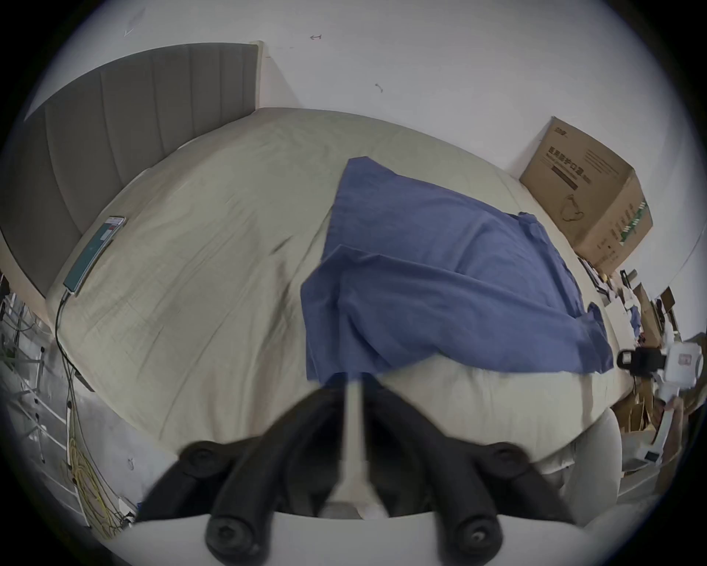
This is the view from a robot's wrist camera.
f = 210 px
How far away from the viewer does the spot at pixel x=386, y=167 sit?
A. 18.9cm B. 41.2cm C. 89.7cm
B.
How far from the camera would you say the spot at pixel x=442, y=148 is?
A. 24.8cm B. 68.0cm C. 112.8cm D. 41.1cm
B.
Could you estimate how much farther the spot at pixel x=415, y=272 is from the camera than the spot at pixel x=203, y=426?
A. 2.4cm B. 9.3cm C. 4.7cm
B.
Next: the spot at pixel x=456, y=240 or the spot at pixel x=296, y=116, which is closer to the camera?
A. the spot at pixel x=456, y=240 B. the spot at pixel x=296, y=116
A.
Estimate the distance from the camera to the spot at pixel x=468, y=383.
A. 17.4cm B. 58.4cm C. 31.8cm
A.
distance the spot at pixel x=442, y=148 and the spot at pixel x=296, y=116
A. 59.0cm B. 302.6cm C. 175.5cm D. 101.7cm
A.
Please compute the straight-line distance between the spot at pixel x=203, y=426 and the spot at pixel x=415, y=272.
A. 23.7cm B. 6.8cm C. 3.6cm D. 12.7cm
A.
